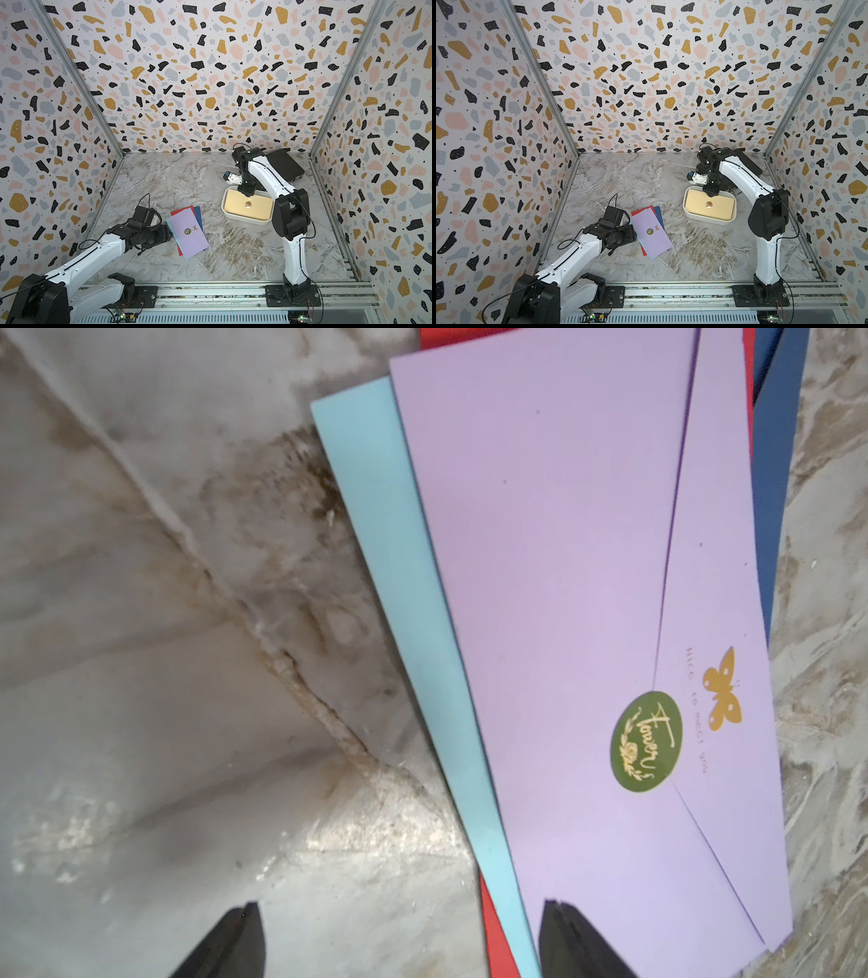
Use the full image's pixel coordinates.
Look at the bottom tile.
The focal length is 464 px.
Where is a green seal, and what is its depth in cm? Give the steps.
Location: (647, 742)
Edge pixels: (637, 791), (654, 691)
Apparent size = √((654 - 637)² + (791 - 691)²) = 101 px
True size ≈ 3.3 cm
Distance from the camera = focal length × true size / apparent size = 464 × 3.3 / 101 = 15.2 cm
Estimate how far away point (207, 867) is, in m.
0.111
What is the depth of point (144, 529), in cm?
9.6
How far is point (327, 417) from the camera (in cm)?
10.4
